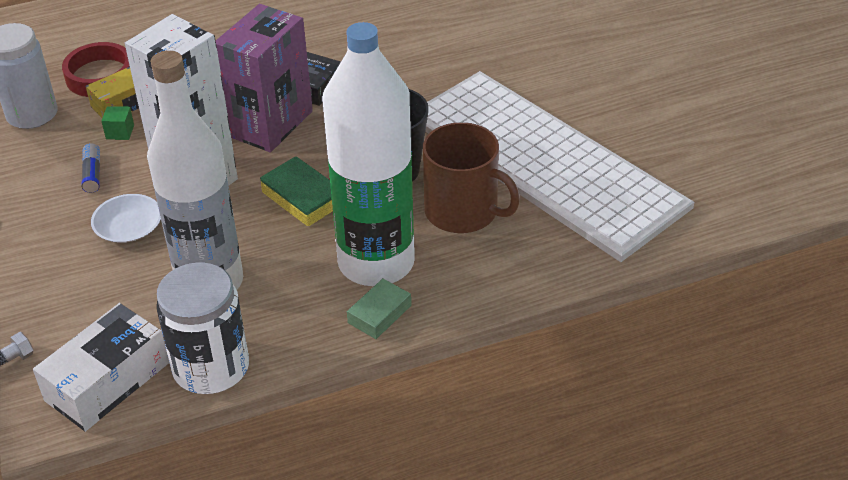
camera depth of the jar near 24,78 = 5 ft
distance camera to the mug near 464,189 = 5 ft
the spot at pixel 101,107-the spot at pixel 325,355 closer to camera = the spot at pixel 325,355
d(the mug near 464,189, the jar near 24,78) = 2 ft
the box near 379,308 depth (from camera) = 4 ft
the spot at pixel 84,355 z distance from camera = 4 ft
